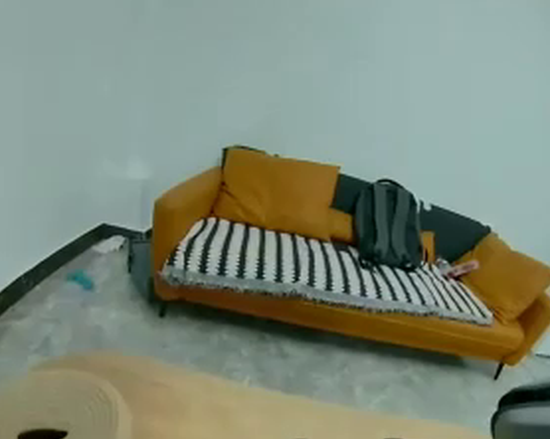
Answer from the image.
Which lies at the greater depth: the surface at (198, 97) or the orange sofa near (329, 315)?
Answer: The surface at (198, 97)
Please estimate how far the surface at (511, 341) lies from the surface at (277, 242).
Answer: Approx. 1.08 meters
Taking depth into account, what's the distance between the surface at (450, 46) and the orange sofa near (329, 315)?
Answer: Approx. 1.35 meters
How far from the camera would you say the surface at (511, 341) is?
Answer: Approx. 0.93 meters
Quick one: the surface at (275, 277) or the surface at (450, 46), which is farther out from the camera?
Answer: The surface at (450, 46)
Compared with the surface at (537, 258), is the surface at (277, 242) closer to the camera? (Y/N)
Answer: Y
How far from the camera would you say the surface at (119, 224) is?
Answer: Approx. 1.74 meters
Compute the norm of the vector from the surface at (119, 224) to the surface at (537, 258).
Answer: Approx. 2.53 meters
